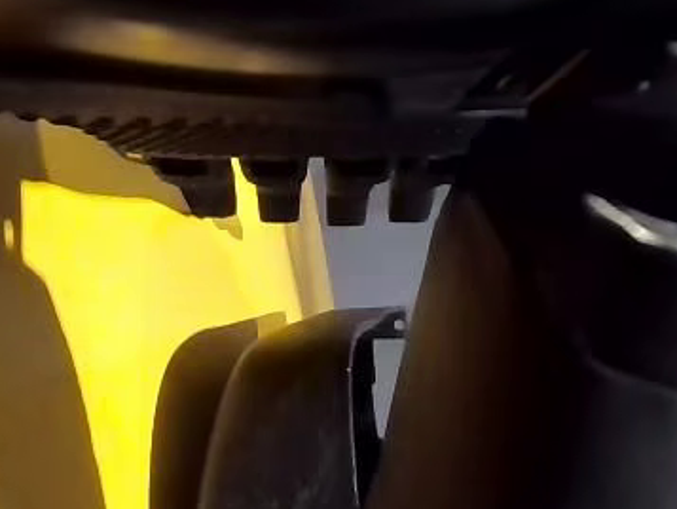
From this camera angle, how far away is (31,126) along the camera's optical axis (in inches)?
4.52

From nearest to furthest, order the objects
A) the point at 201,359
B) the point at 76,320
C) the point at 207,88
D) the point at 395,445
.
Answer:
the point at 207,88 < the point at 395,445 < the point at 76,320 < the point at 201,359

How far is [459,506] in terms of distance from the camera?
6.3cm

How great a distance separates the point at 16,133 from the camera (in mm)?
109

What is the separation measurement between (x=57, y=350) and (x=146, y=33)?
0.08m

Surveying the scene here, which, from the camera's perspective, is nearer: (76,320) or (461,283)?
(461,283)

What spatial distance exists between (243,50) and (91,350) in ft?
0.30

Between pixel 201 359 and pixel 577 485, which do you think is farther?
pixel 201 359

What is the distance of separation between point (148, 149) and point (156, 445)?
91mm

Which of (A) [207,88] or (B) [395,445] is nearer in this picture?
(A) [207,88]

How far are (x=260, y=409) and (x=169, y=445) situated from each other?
28 mm

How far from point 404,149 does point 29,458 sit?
0.08 m

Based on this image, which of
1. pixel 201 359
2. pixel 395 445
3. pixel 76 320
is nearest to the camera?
pixel 395 445

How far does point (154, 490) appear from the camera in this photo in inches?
5.31

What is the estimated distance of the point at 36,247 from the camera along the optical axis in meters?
0.10

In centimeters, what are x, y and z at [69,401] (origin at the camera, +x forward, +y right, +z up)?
(10.7, -5.2, -2.8)

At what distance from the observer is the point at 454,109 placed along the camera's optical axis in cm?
5.7

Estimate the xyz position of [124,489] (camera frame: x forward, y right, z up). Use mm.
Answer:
(122, -47, -52)

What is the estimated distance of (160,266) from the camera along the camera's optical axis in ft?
0.51

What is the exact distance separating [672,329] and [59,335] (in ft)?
0.33

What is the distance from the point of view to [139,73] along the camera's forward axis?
0.165 ft

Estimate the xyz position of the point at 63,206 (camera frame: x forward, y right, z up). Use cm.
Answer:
(11.7, -5.8, 1.0)

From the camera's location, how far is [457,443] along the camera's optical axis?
0.06 meters
